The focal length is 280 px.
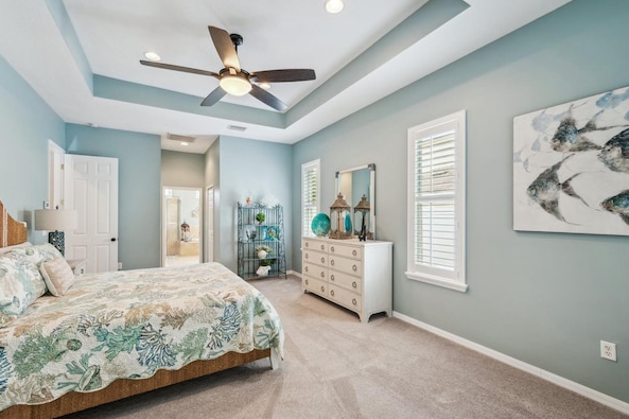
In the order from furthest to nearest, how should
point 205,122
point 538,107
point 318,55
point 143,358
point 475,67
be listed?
point 205,122 > point 318,55 > point 475,67 > point 538,107 > point 143,358

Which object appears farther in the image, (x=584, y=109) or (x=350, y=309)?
(x=350, y=309)

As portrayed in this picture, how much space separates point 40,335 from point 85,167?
4101 mm

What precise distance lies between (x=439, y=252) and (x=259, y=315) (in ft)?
6.29

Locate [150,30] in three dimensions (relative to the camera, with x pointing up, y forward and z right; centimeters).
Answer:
(171, 273, -157)

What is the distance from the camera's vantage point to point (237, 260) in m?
5.38

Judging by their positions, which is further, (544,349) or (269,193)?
(269,193)

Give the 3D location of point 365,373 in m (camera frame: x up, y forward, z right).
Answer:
(-1.30, 2.22, 0.40)

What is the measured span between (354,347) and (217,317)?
1352mm

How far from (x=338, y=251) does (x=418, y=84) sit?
2195mm

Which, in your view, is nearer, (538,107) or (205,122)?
(538,107)

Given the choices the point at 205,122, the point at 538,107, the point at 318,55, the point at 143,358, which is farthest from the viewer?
the point at 205,122

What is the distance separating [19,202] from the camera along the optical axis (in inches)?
120

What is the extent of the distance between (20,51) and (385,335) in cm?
432

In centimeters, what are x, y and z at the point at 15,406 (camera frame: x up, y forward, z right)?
(-107, 154, -162)

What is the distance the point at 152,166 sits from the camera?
533 cm

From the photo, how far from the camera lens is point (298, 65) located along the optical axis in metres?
3.40

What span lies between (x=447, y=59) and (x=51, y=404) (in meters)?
3.97

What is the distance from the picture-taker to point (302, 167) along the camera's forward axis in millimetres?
5539

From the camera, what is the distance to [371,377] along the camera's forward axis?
2183 millimetres

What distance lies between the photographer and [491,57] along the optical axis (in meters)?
2.50

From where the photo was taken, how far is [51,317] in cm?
171

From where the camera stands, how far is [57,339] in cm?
163
